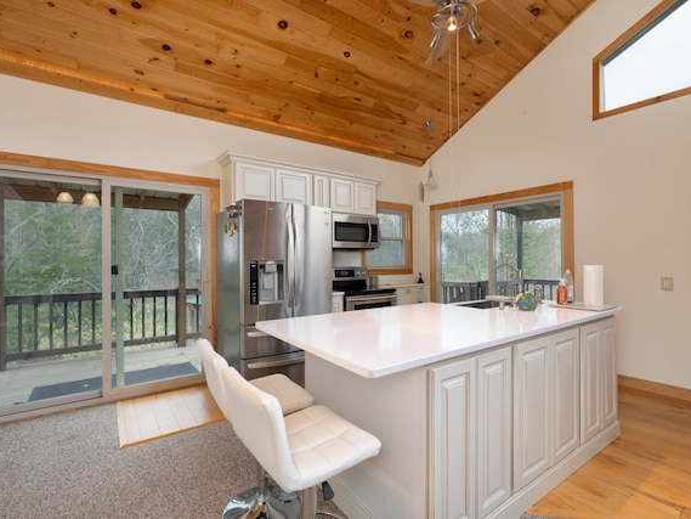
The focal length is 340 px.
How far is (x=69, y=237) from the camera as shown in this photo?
3.01 metres

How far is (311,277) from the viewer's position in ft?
11.6

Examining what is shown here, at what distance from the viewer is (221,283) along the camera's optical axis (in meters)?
3.52

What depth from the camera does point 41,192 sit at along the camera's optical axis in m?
2.88

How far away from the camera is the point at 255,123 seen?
3838mm

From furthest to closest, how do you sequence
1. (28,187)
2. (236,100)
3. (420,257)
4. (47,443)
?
(420,257) → (236,100) → (28,187) → (47,443)

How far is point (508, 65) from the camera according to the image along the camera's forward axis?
4.09m

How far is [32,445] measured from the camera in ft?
7.73

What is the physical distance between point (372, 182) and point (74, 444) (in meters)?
3.87

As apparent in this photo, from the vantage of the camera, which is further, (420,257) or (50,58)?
(420,257)

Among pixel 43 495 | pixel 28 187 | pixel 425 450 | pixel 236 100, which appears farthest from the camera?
pixel 236 100

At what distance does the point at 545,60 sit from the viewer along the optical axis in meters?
4.01

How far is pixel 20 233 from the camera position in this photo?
2812 mm

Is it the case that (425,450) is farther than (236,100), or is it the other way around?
(236,100)

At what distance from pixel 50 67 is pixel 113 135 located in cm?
63

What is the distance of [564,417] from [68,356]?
3.92 meters

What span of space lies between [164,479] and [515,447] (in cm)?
197

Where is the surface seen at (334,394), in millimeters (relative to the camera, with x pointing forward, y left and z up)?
(1813, 61, -712)

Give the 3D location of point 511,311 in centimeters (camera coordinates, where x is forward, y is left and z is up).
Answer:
(241, -114, -36)

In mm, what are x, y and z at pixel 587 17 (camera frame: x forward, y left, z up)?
(3694, -2525, 2532)

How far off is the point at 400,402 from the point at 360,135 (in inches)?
150

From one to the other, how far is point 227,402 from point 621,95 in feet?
14.7

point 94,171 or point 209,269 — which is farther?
point 209,269
